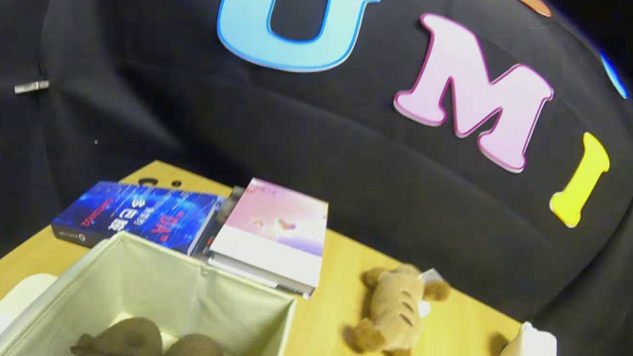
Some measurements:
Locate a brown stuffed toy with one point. (x=394, y=311)
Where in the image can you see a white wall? I can't see the white wall here.
